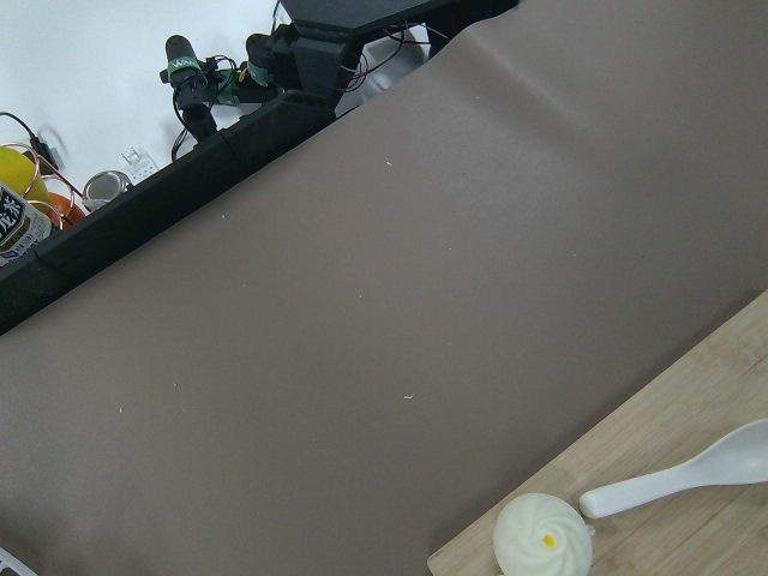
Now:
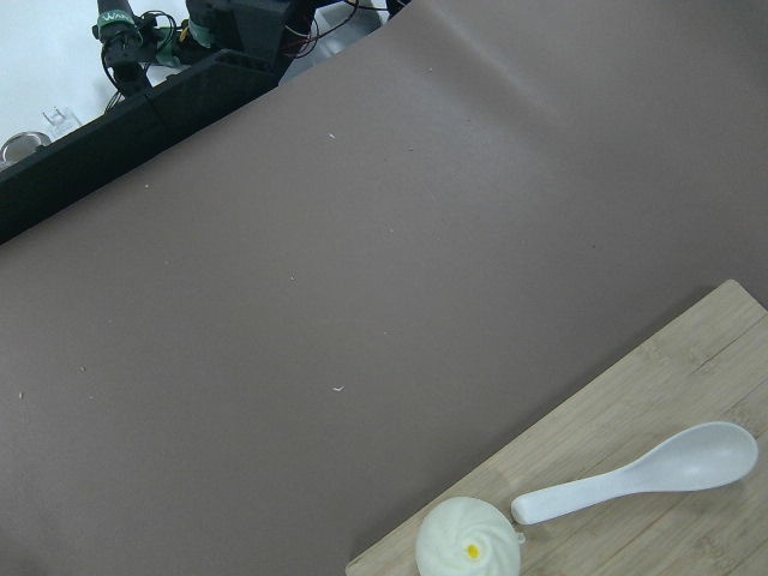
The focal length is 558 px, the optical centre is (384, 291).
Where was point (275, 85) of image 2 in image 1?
[334, 119]
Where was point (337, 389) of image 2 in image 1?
[408, 397]
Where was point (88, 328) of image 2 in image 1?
[178, 347]
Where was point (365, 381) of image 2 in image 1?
[434, 388]
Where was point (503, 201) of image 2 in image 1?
[554, 217]
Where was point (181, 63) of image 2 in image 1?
[240, 101]
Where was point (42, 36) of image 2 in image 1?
[111, 82]
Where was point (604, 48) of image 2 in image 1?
[641, 70]
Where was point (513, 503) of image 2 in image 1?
[581, 498]
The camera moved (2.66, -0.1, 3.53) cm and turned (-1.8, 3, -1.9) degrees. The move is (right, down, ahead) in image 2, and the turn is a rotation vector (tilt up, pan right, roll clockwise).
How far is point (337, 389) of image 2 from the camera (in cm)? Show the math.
Same point in image 1: (408, 397)
Lens distortion: small
Corrected for the turn = (408, 397) rotated by (1.8, -3, 1.9) degrees = (376, 379)
Shift in x = 376 − 337 = 39 px
Pixels from centre = 376 − 384 = -8 px
Depth = (focal length × move right − pixels from centre × move ahead) ÷ shift = (558 × 2.66 − (-8) × 3.53) ÷ 39 = (1484.28 − (-28.24)) ÷ 39 = 1512.52 ÷ 39 = 38.8 cm
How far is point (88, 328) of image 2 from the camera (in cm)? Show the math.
Same point in image 1: (178, 347)
Lens distortion: small
Corrected for the turn = (178, 347) rotated by (1.8, -3, 1.9) degrees = (143, 323)
Shift in x = 143 − 88 = 55 px
Pixels from centre = 143 − 384 = -241 px
Depth = (focal length × move right − pixels from centre × move ahead) ÷ shift = (558 × 2.66 − (-241) × 3.53) ÷ 55 = (1484.28 − (-850.73)) ÷ 55 = 2335.01 ÷ 55 = 42.5 cm
